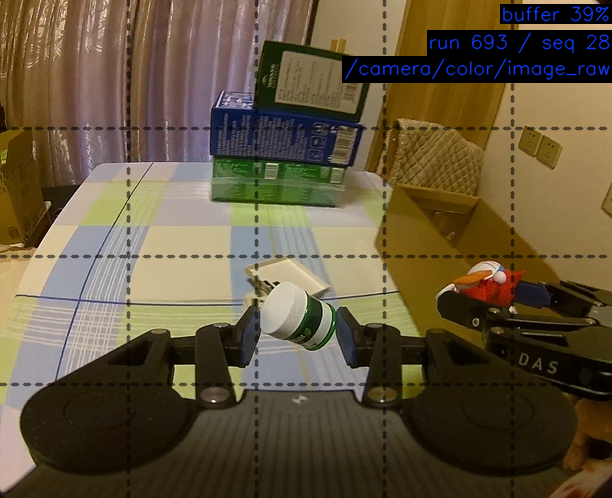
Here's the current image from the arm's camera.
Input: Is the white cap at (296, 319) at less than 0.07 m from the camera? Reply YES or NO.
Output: NO
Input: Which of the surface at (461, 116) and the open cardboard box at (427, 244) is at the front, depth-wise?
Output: open cardboard box at (427, 244)
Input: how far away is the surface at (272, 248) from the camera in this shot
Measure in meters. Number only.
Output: 0.466
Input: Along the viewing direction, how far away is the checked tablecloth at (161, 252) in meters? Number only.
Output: 0.405
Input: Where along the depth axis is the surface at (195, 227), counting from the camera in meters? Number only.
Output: 0.470
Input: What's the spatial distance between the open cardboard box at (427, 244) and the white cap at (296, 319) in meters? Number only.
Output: 0.279
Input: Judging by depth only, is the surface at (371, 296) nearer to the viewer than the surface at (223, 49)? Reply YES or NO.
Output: YES
